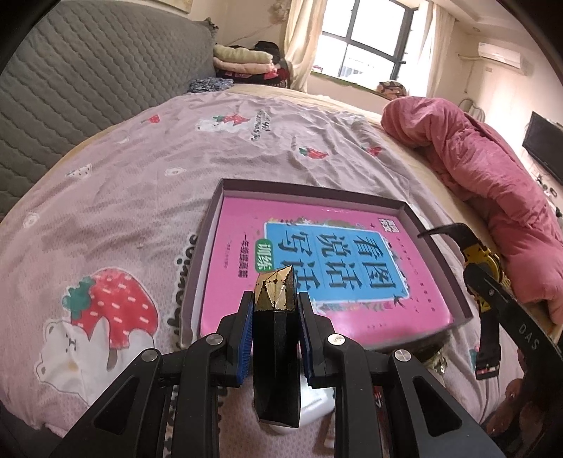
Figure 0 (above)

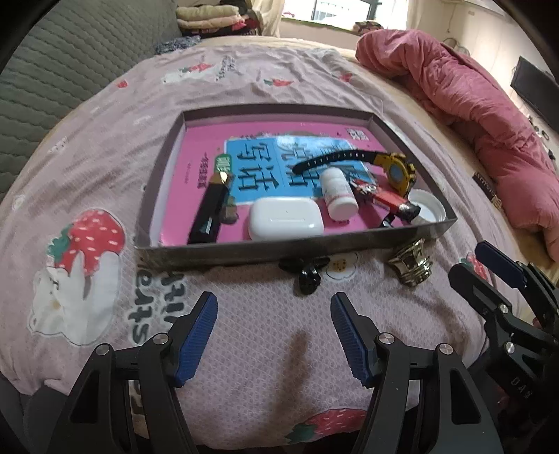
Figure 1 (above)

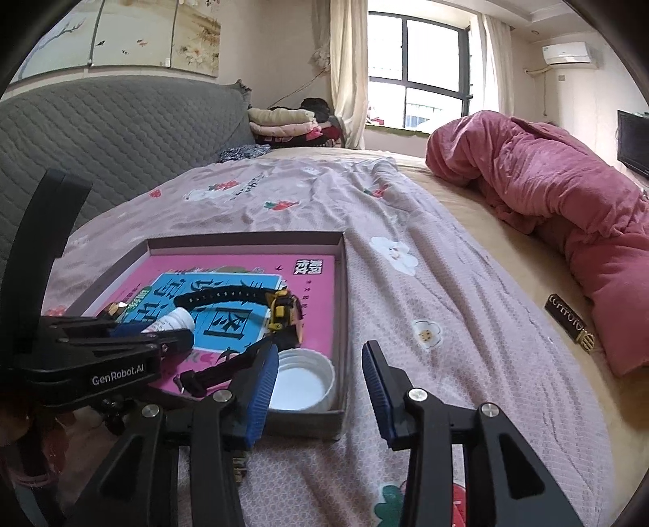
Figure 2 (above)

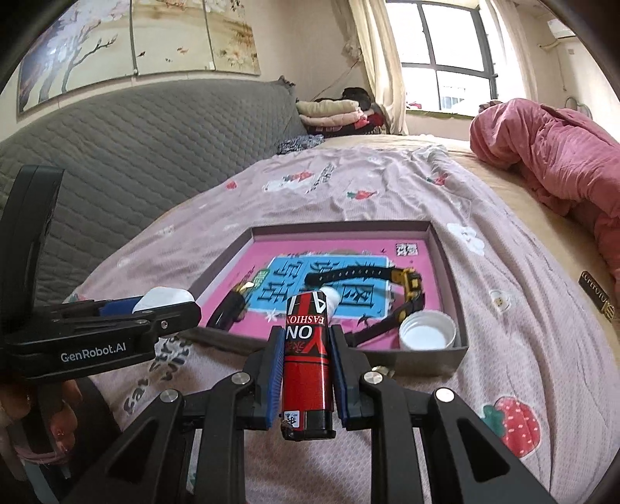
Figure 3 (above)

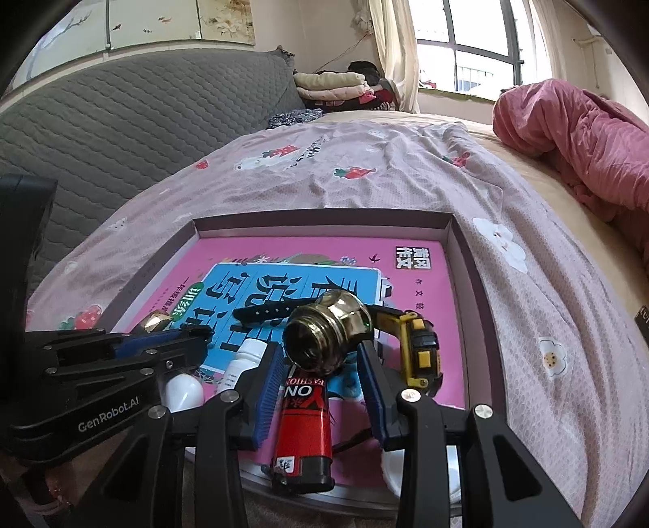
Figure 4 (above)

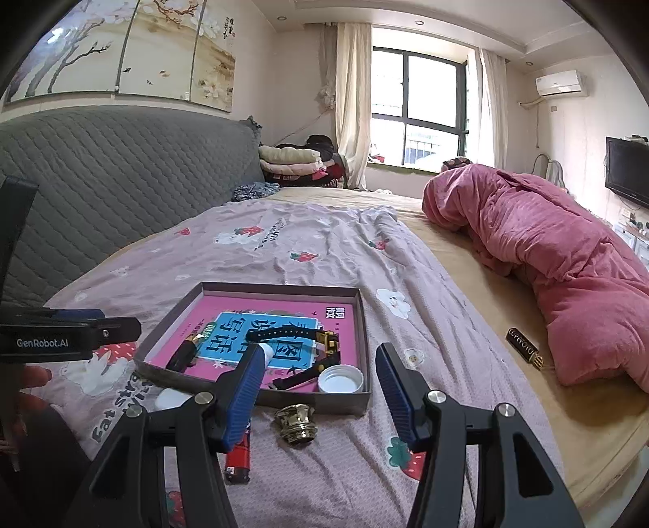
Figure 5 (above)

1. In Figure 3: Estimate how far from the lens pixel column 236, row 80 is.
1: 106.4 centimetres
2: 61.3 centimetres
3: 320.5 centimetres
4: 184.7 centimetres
1: 106.4 centimetres
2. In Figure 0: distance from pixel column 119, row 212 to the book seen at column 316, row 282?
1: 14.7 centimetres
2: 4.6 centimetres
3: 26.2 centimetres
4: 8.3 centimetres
3: 26.2 centimetres
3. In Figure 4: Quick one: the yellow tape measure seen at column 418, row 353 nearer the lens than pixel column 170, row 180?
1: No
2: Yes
2: Yes
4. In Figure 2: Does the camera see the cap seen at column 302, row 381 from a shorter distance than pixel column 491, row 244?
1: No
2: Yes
2: Yes
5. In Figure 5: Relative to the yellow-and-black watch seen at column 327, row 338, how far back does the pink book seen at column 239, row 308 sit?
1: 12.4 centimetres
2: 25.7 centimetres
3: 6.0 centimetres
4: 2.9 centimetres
1: 12.4 centimetres
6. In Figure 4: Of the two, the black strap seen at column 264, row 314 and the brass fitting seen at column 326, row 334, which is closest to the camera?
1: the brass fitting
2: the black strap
1: the brass fitting
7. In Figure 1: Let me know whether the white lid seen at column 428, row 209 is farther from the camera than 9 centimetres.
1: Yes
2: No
1: Yes
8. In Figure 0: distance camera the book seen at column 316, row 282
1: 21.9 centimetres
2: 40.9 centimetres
1: 21.9 centimetres
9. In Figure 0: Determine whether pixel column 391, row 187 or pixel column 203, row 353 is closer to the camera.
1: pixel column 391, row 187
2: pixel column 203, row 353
2: pixel column 203, row 353
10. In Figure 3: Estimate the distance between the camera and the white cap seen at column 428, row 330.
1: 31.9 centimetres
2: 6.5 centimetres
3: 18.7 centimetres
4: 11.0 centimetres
3: 18.7 centimetres
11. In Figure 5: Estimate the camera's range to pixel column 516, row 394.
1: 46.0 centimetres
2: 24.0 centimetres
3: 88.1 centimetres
2: 24.0 centimetres
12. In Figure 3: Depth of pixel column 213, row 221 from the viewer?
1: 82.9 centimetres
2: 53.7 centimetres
2: 53.7 centimetres
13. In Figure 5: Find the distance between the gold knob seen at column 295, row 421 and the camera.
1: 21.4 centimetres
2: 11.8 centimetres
1: 21.4 centimetres
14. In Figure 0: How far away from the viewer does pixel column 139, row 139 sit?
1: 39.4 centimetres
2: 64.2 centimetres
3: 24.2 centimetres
1: 39.4 centimetres
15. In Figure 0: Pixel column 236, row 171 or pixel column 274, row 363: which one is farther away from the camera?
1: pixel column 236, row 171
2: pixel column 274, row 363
1: pixel column 236, row 171
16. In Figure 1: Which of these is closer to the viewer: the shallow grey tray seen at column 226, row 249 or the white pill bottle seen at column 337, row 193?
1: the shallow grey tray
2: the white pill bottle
1: the shallow grey tray
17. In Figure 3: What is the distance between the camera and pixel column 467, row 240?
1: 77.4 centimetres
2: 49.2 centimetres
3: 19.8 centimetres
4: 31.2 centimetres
4: 31.2 centimetres
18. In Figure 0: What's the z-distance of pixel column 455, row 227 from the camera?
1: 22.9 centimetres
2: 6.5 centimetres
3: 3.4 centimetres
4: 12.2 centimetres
4: 12.2 centimetres
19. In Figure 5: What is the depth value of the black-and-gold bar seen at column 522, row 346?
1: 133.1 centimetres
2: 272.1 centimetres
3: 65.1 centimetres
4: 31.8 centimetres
4: 31.8 centimetres
